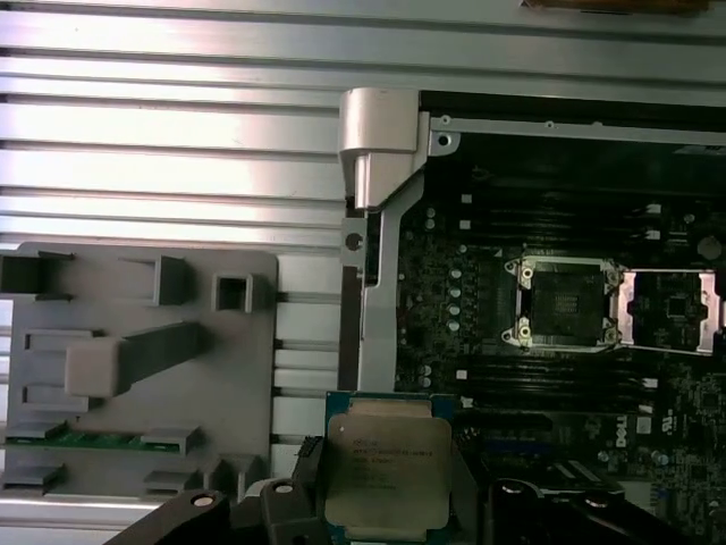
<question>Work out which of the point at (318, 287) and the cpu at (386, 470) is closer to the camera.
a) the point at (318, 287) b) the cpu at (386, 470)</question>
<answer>b)</answer>
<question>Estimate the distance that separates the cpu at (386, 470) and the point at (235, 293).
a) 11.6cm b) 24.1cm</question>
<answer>b)</answer>
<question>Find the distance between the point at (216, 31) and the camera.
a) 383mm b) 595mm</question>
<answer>a)</answer>
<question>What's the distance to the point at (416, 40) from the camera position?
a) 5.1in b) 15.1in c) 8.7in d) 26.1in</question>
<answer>b)</answer>
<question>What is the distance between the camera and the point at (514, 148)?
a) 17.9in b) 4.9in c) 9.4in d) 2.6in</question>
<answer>c)</answer>
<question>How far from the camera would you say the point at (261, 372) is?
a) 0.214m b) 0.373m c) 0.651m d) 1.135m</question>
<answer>b)</answer>
